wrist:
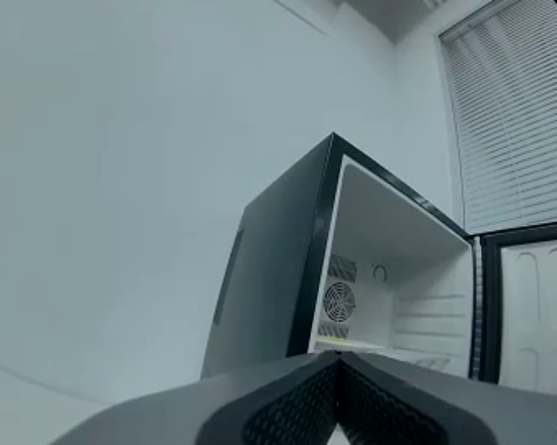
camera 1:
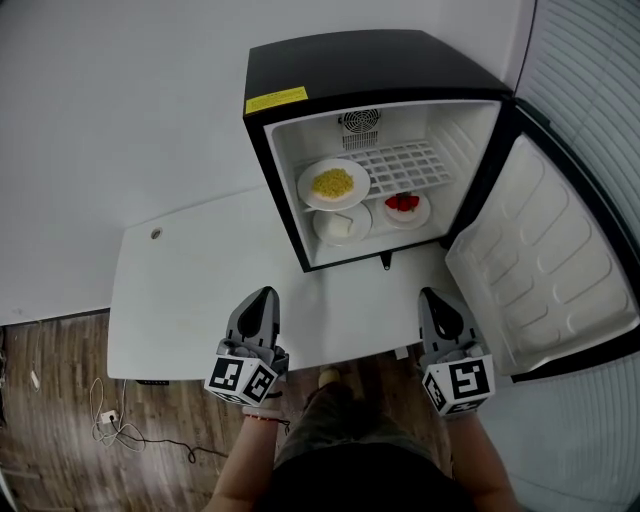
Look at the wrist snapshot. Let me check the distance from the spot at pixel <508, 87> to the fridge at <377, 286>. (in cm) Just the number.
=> 77.5
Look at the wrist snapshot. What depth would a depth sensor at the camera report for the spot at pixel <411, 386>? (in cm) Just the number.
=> 6.4
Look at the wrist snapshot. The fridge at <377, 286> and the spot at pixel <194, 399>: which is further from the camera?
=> fridge at <377, 286>
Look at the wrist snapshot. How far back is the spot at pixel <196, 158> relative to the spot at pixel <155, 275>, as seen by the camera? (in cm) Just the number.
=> 9.9
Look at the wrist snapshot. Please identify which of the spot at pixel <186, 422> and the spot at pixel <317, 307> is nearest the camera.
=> spot at pixel <186, 422>
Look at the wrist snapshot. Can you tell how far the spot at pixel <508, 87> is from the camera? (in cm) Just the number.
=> 52.6
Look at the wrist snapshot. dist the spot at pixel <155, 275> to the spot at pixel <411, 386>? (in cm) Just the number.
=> 52.5
